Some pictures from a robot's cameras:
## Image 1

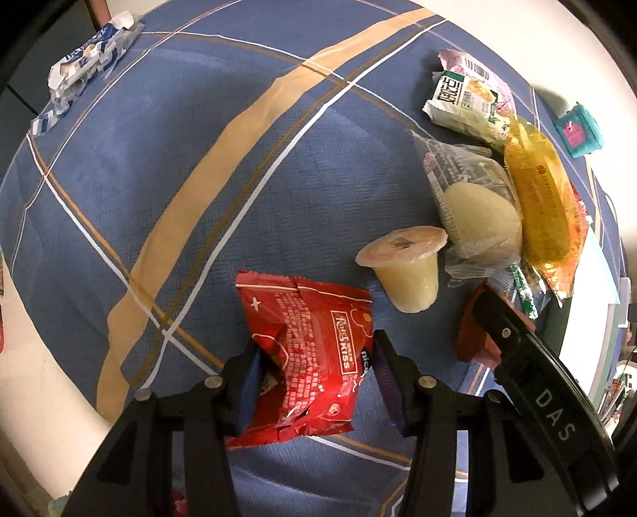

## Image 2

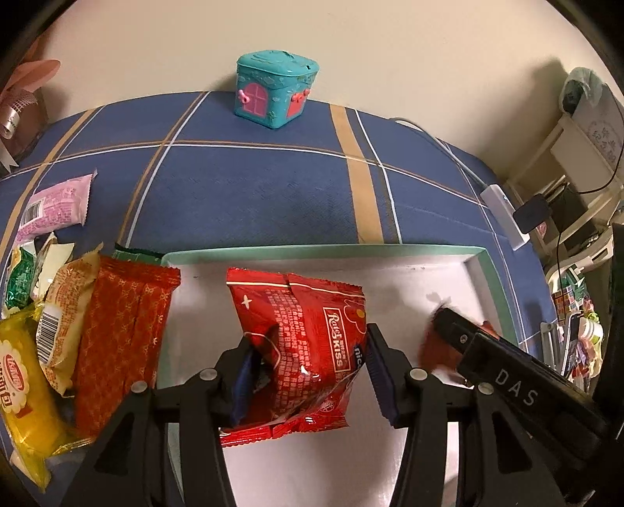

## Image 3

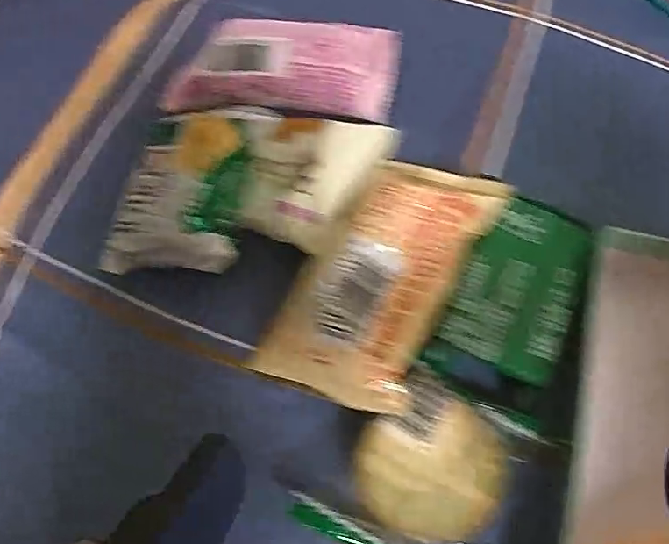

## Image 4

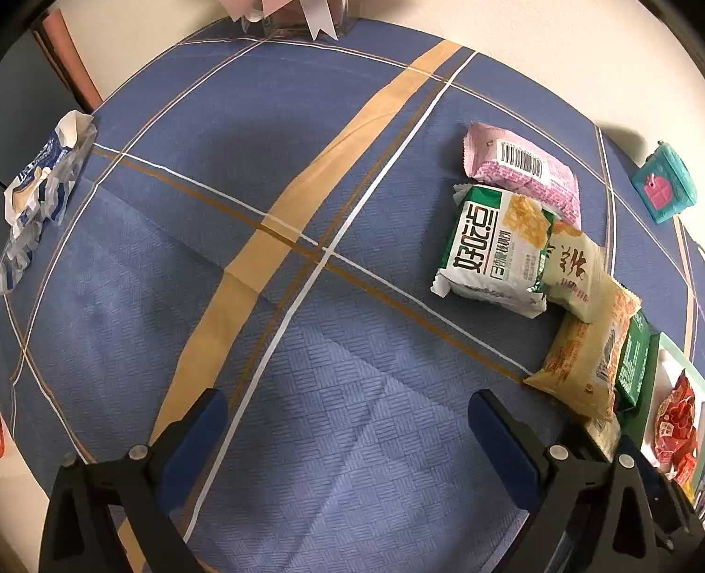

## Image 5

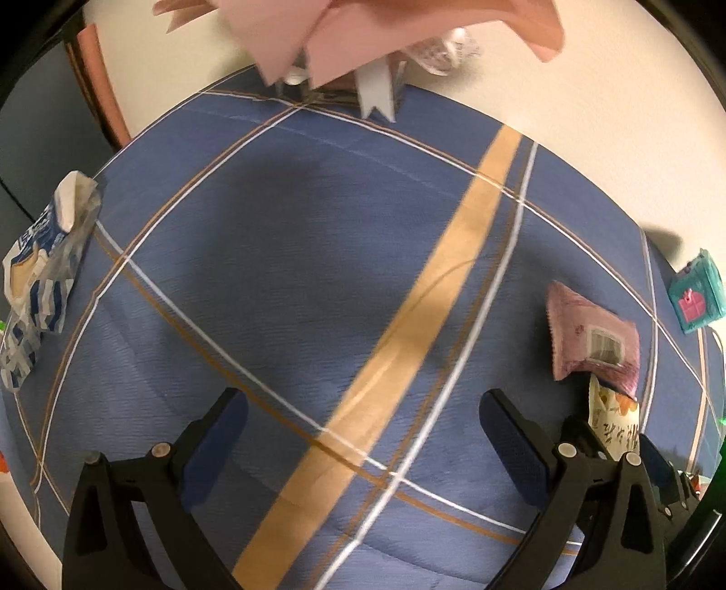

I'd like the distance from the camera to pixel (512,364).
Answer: 14.6 cm
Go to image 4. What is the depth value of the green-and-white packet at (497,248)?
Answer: 13.2 cm
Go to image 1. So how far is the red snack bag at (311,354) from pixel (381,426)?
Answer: 9.2 cm
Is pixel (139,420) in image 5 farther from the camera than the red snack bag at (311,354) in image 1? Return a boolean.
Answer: true
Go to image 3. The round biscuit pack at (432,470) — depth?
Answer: 16.9 cm
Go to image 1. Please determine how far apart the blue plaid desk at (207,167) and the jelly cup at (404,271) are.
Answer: 13.1 cm
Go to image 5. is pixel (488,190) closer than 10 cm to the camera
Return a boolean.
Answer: false
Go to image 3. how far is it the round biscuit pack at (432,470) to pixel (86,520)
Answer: 14.4 cm
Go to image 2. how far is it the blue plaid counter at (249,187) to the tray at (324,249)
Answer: 9.4 cm
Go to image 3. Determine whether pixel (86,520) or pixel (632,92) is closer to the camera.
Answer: pixel (86,520)
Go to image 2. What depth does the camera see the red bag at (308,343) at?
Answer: 8.7 cm
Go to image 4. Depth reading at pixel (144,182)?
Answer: 17.4 cm
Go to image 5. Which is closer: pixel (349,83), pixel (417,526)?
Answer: pixel (417,526)
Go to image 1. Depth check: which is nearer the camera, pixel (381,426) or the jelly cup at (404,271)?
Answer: the jelly cup at (404,271)
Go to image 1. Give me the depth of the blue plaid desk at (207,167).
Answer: 13.5 cm
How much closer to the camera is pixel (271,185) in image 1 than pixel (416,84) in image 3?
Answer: 12.0 cm
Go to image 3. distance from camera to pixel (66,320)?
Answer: 22.7 cm
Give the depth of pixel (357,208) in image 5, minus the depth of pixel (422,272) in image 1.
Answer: 7.0 cm
